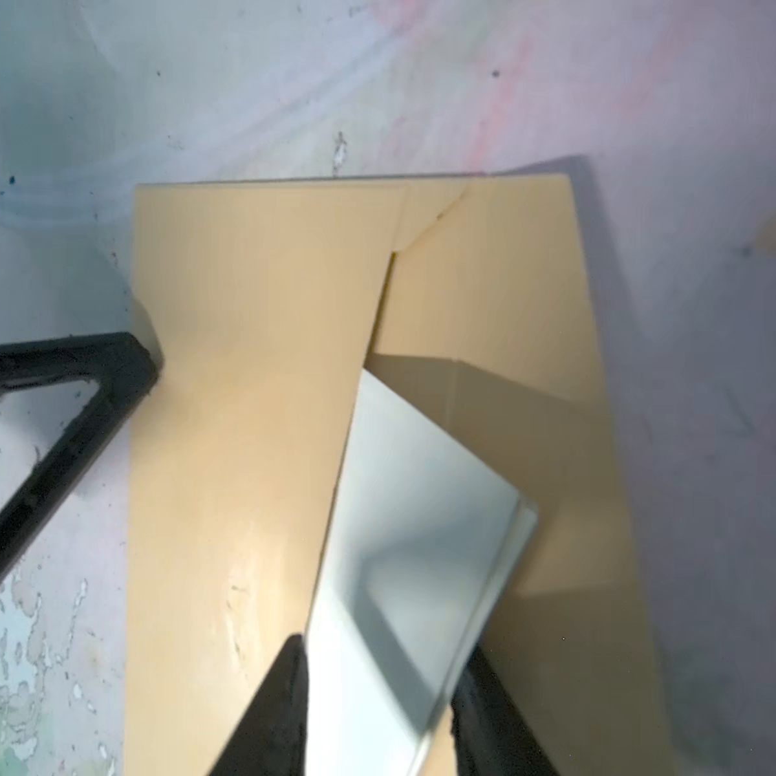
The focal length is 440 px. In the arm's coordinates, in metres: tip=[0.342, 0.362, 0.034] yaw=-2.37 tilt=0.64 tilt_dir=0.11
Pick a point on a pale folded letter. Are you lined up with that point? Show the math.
Pale folded letter: pixel (406, 537)
Where the gripper would land if it went straight down: (378, 645)
Error right in the picture ≈ 0.006 m
Error up in the picture ≈ 0.023 m
Picture right, in the arm's axes = (cos(yaw), sin(yaw)) = (cos(-2.37), sin(-2.37)) = (-0.717, -0.697)
Picture up, in the arm's axes = (-sin(yaw), cos(yaw)) = (0.697, -0.717)
Move = error right × picture right + error up × picture up = 0.006 × (-0.717, -0.697) + 0.023 × (0.697, -0.717) = (0.012, -0.021) m
New position = tip + move = (0.342, 0.362) + (0.012, -0.021) = (0.354, 0.341) m
Distance to move = √(0.012² + (-0.021)²) = 0.024 m
Lined up (within 0.02 m)? 0.024 ≥ 0.02, so no
